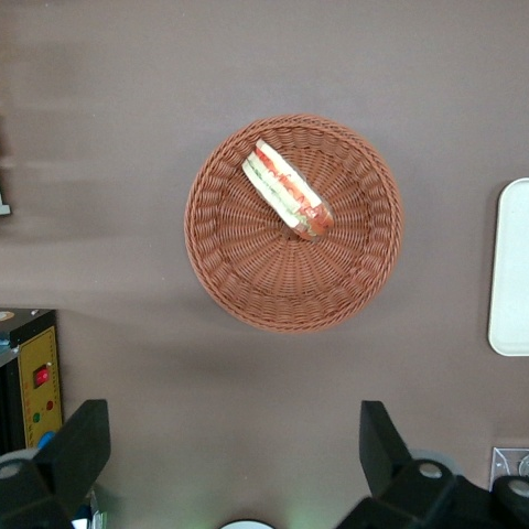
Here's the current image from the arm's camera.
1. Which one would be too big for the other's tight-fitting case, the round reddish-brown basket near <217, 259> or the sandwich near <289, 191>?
The round reddish-brown basket
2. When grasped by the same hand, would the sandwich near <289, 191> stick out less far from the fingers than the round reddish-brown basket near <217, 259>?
Yes
